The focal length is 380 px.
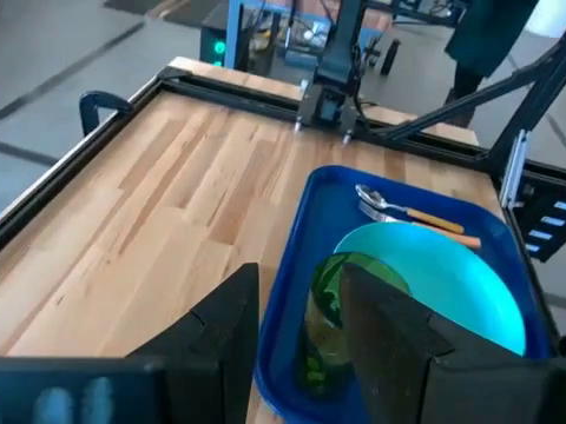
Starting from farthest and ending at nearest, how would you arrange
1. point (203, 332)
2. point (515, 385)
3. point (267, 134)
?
point (267, 134), point (203, 332), point (515, 385)

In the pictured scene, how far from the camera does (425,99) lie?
10.332ft

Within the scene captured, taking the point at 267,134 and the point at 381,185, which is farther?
the point at 267,134

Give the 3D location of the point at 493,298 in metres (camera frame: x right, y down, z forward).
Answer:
(0.288, 0.119, 0.529)

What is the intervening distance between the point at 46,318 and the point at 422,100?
10.583 feet

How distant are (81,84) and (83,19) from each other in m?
1.19

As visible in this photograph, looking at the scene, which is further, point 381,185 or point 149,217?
point 381,185

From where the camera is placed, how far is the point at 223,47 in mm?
2271

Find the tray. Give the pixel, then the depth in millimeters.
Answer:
[296,252], 560 millimeters

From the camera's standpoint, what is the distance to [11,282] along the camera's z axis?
17.53 inches

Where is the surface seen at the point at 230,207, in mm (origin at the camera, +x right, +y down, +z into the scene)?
(-84, -6, 610)

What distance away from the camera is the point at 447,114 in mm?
769

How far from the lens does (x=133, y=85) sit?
8.313ft

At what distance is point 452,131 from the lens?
925 mm

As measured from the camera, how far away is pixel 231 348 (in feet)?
0.20

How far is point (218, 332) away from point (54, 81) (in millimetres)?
2884

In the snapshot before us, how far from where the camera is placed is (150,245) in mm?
525

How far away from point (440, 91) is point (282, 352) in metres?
3.43
